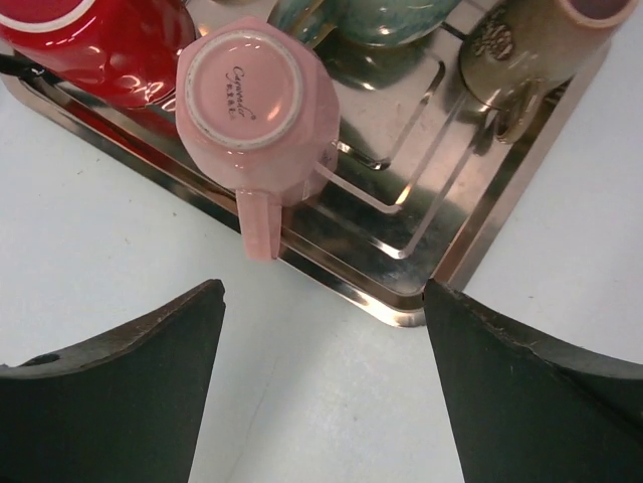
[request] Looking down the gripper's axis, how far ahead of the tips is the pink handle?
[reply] 55 mm
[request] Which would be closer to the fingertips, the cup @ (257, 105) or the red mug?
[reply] the cup
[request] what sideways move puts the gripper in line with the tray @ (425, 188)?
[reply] 70 mm to the right
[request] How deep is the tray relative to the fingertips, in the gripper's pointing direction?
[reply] 119 mm
